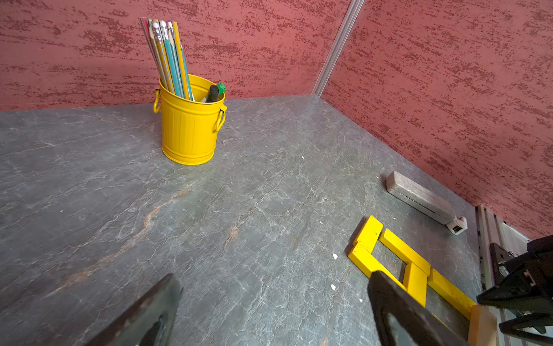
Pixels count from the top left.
Input: How much should the hand move in the plane at right angles to the fingers to point right at the yellow pencil bucket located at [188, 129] (mm)? Digits only. Positive means left and up.
Output: (+135, +6)
Input: The tan plank is the target. How far do I shift sideways and vertically to align (mm)? Digits only. Count left and up as positive.
Output: (-321, -248)
